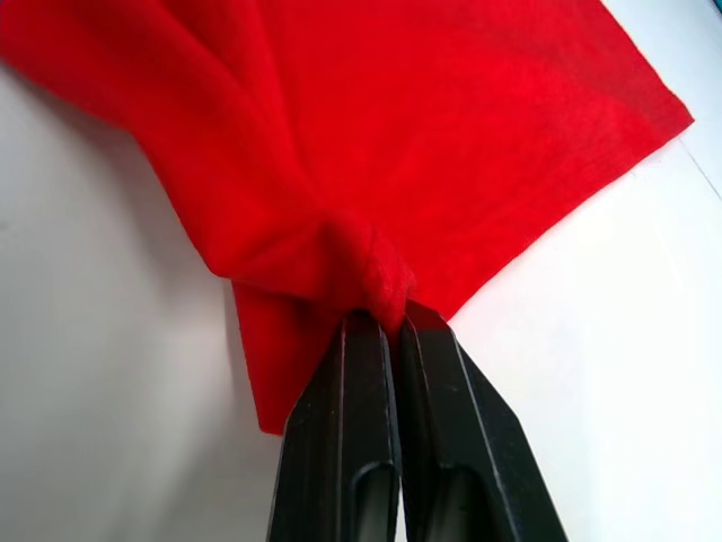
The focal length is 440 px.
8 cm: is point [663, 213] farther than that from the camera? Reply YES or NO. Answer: YES
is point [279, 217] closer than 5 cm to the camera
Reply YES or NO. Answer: NO
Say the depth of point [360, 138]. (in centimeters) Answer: Depth: 13.7 cm.
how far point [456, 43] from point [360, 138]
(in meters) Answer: Roughly 0.073 m in a straight line.
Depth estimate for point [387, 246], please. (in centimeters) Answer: Roughly 8.7 cm.
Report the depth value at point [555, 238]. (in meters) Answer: Point [555, 238] sits about 0.156 m away.
